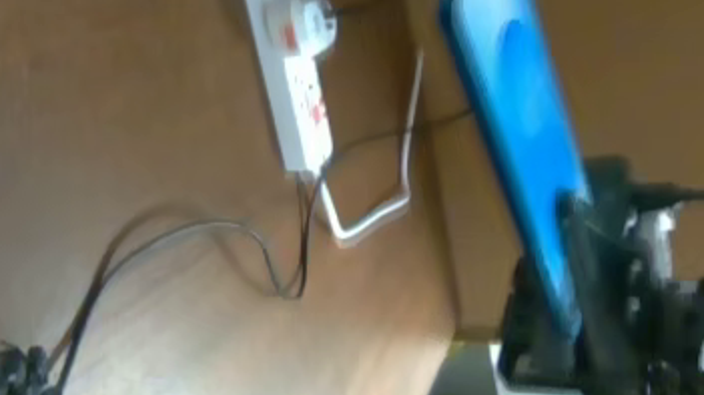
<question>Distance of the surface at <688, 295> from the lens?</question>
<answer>Approximately 0.298 m</answer>
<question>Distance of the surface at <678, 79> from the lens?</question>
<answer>Approximately 0.808 m</answer>
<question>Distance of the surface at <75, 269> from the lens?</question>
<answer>Approximately 0.379 m</answer>
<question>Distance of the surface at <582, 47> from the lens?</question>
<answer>Approximately 0.843 m</answer>
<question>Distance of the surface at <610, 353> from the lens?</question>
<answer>Approximately 0.277 m</answer>
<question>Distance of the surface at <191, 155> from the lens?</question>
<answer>Approximately 0.477 m</answer>
